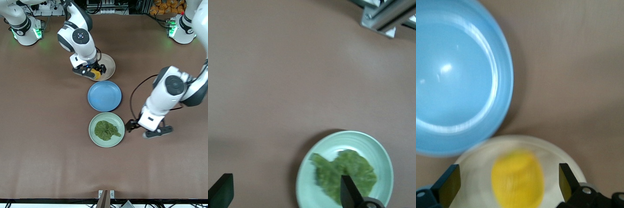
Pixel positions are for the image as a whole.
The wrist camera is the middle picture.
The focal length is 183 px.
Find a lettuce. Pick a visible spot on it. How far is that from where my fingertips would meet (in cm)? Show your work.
Where the fingertips would meet: pixel (287, 183), depth ≈ 16.4 cm
Lettuce: pixel (346, 169), depth ≈ 34.5 cm
Forward = object depth - fingertip depth = 34.5 - 16.4 = 18.1 cm
Right of the fingertips ≈ 10.1 cm
Down from the fingertips ≈ 4.2 cm
Straight-line distance = sqrt(forward^2 + right^2 + down^2) = sqrt(18.1^2 + 10.1^2 + 4.2^2) = 21.1 cm
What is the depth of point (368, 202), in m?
0.106
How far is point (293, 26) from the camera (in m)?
0.335
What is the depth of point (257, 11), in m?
0.319
